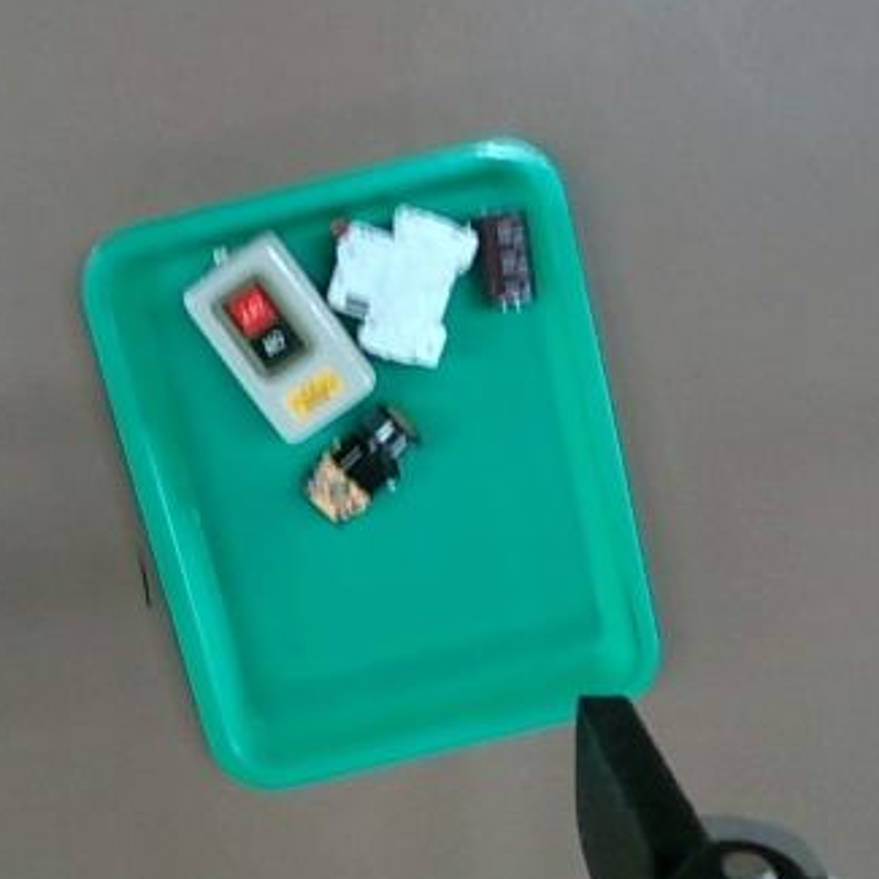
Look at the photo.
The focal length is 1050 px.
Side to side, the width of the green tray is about 26.1 cm.
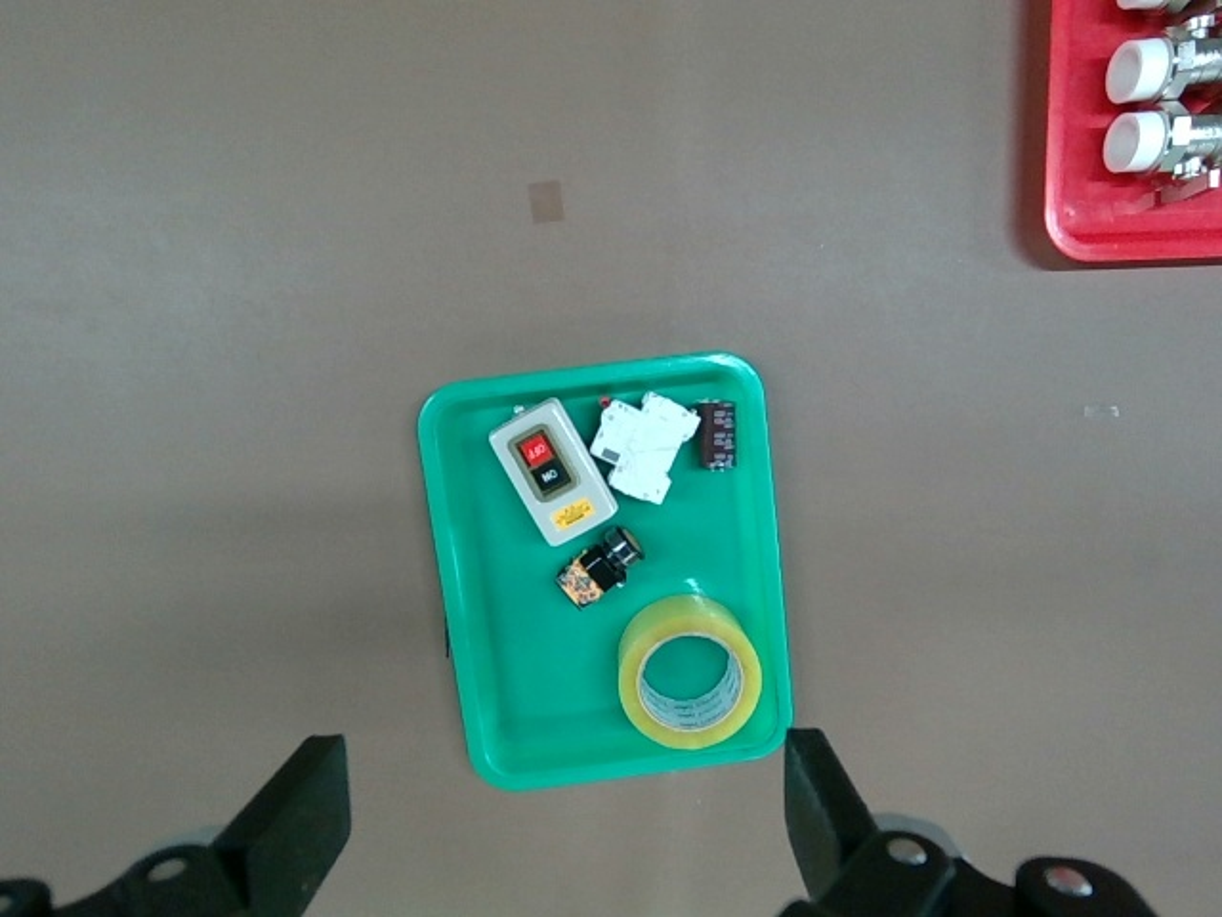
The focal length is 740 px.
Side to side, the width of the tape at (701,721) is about 10.9 cm.
